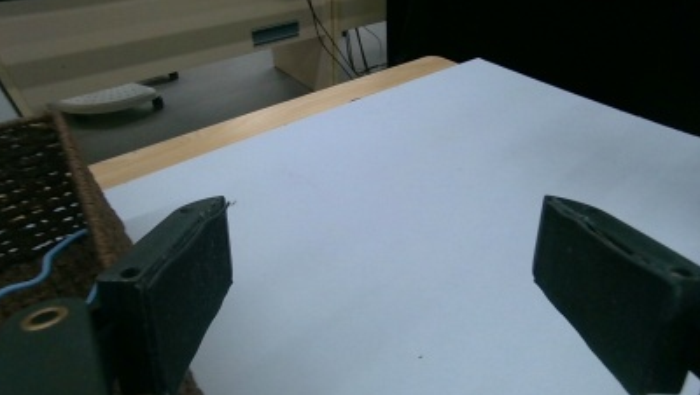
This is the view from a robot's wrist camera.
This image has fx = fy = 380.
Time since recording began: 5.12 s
Input: The basket at (25, 186) or the surface at (139, 184): which one is farther away from the camera?
Output: surface at (139, 184)
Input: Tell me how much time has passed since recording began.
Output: 5.12 s
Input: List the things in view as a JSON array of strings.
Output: ["gripper fingers", "white sheet", "wooden table", "woven basket", "blue wire", "dark cables", "chair base with casters"]
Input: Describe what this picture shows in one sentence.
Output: Two dark gripper fingers reach over a table covered with a plain white sheet, with a brown woven basket at the left edge.
Input: dist the basket at (25, 186) to the surface at (447, 329), in millimeters? Roughly is fine.
Output: 342
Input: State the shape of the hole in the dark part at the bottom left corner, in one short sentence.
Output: The hole is round.
